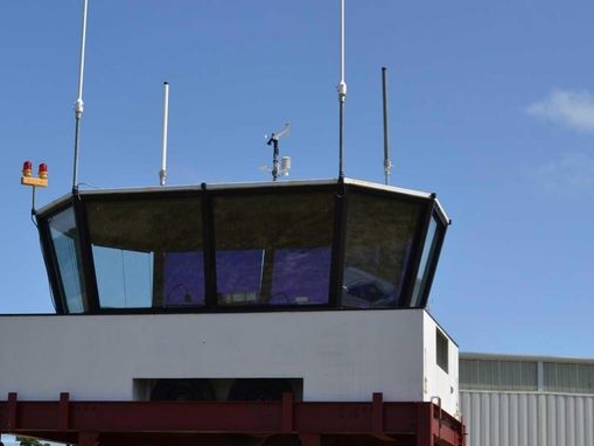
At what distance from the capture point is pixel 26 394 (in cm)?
2034

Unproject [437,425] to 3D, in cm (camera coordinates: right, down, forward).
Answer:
(204, 295, 1975)

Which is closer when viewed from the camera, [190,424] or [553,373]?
[190,424]

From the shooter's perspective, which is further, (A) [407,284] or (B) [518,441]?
(B) [518,441]

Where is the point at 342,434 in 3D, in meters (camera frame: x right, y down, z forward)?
(0.67, 3.14, 20.02)

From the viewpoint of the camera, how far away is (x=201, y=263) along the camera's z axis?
20356 mm

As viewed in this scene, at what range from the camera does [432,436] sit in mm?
18931

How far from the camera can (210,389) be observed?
797 inches

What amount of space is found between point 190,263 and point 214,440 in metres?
3.35

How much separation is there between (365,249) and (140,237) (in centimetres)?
348

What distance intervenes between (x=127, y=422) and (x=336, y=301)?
11.6ft

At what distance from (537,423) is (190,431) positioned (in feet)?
66.9

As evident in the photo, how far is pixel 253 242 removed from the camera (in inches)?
797

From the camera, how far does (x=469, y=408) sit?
38.0 metres

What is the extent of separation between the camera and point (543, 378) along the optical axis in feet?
126

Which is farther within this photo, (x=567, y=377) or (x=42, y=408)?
(x=567, y=377)

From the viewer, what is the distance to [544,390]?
3824 centimetres

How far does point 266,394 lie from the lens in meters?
20.1

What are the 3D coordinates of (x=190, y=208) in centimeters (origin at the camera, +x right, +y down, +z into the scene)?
(-160, -22, 2026)

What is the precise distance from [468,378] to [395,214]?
18.9 metres

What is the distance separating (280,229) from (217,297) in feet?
4.55
